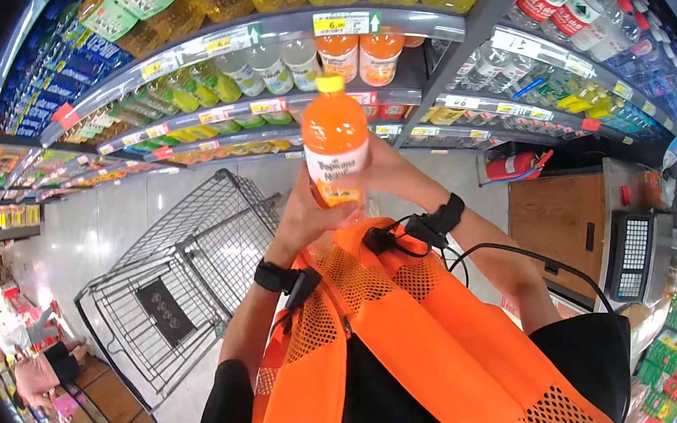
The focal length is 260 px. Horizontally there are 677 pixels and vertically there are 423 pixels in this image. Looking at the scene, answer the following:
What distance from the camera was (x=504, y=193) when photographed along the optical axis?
4.297 ft

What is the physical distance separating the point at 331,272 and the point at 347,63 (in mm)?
414

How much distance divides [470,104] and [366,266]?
0.52 m

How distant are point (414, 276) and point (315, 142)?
0.22 meters

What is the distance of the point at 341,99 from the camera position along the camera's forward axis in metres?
0.29

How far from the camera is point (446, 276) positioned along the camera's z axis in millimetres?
315

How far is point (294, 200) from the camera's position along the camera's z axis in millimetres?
359

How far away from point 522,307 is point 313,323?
280 mm

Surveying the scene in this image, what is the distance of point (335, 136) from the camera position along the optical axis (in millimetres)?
309

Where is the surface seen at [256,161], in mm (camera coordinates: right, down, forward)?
(-445, -273, 1331)

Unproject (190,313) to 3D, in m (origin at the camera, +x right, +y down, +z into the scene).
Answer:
(-0.590, 0.388, 0.841)

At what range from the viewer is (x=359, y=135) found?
0.31m

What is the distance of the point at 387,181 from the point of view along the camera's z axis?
0.35 m

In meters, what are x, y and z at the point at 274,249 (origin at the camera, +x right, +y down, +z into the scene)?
(-0.088, 0.052, 0.348)

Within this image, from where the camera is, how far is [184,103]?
0.54m

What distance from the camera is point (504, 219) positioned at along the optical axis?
1.39m

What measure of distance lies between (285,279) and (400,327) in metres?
0.18
